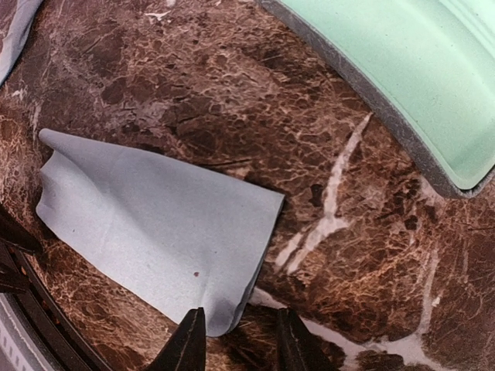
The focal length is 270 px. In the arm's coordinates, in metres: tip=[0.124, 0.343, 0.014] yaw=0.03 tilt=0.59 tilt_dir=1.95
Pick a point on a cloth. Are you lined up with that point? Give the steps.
Cloth: pixel (155, 232)
Going straight down, the gripper lands at: (244, 315)
Error right in the image ≈ -0.040 m
Error up in the image ≈ 0.033 m
Image right, in the arm's axes = (cos(yaw), sin(yaw)) = (cos(0.03), sin(0.03)) = (1.000, 0.030)
Image up, in the arm's axes = (-sin(yaw), cos(yaw)) = (-0.030, 1.000)
Move = error right * image right + error up * image up = -0.040 * (1.000, 0.030) + 0.033 * (-0.030, 1.000) = (-0.041, 0.032) m
Target = tip + move = (0.124, 0.343) + (-0.041, 0.032) = (0.083, 0.375) m
Length of the move = sqrt((-0.041)^2 + 0.032^2) = 0.052 m
Lined up (within 0.02 m)? 0.052 >= 0.02, so no
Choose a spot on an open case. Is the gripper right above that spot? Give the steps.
Open case: pixel (402, 69)
Going straight down, the gripper lands at: (244, 315)
Error right in the image ≈ 0.069 m
Error up in the image ≈ 0.099 m
Image right, in the arm's axes = (cos(yaw), sin(yaw)) = (cos(0.03), sin(0.03)) = (1.000, 0.030)
Image up, in the arm's axes = (-sin(yaw), cos(yaw)) = (-0.030, 1.000)
Move = error right * image right + error up * image up = 0.069 * (1.000, 0.030) + 0.099 * (-0.030, 1.000) = (0.066, 0.101) m
Target = tip + move = (0.124, 0.343) + (0.066, 0.101) = (0.190, 0.444) m
Length of the move = sqrt(0.066^2 + 0.101^2) = 0.121 m
Lined up (within 0.02 m)? 0.121 >= 0.02, so no
